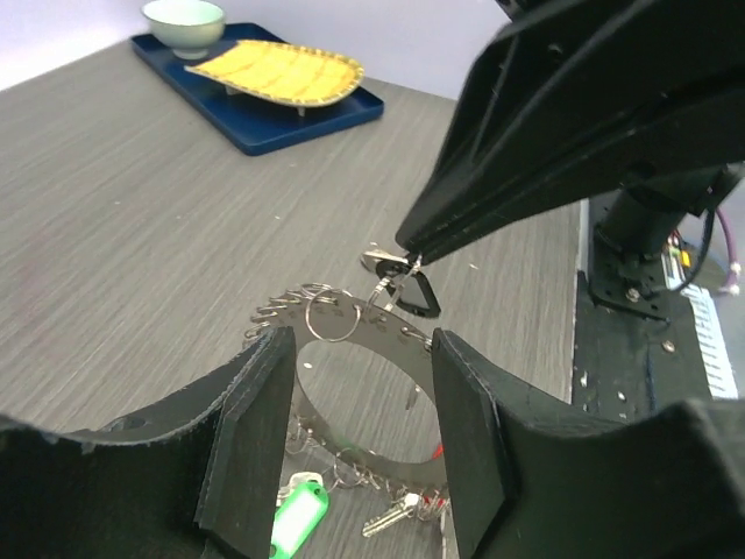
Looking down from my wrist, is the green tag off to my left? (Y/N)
Y
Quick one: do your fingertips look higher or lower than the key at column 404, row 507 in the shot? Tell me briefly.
In the shot, the fingertips appear higher than the key at column 404, row 507.
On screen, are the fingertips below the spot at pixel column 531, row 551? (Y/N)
N.
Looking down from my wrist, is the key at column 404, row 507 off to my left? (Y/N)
N
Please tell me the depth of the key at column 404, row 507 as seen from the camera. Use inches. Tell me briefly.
10.5 inches from the camera.
